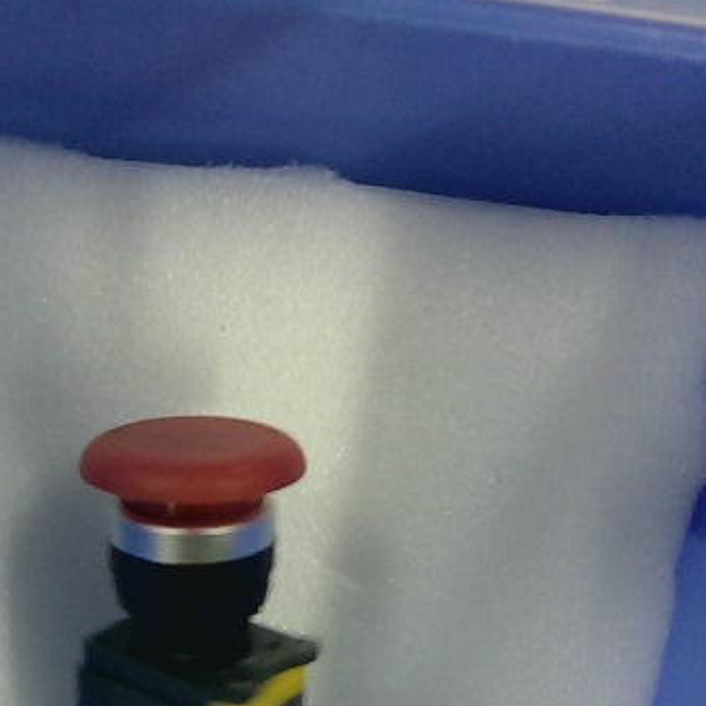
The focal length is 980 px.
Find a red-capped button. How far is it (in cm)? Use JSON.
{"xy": [180, 472], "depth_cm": 15.7}
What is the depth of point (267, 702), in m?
0.169
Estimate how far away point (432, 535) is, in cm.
20.4
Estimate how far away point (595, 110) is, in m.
0.163
